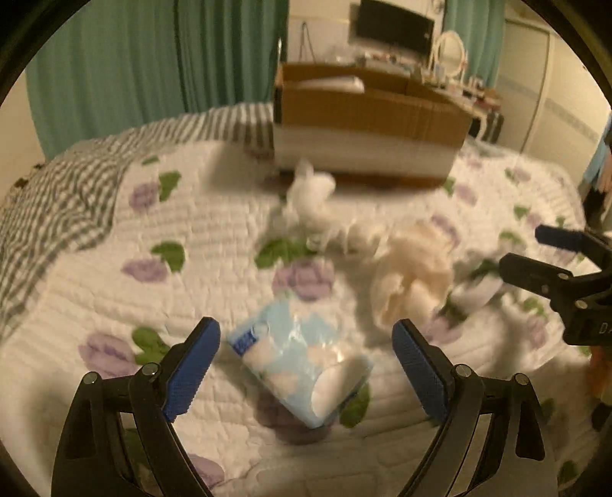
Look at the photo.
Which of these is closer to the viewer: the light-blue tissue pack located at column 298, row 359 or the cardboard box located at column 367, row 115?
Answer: The nearer one is the light-blue tissue pack.
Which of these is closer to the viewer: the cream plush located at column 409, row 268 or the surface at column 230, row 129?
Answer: The nearer one is the cream plush located at column 409, row 268.
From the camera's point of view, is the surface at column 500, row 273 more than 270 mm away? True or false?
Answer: false
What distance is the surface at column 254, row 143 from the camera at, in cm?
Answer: The surface at column 254, row 143 sits about 28.7 cm away.
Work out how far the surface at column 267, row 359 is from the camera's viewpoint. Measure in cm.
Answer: I'd estimate 11.3 cm.
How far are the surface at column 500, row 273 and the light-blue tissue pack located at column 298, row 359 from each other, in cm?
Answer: Best guess: 17.6 cm.
